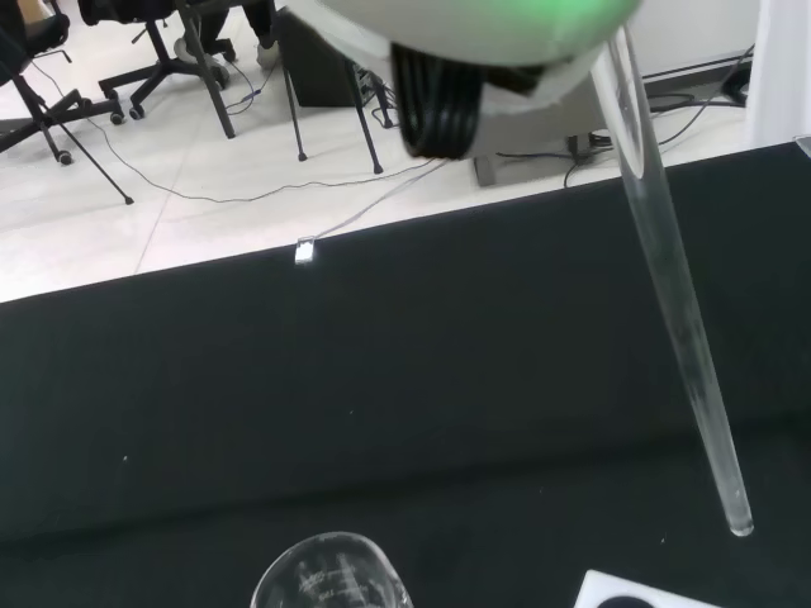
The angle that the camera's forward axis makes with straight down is 54 degrees.
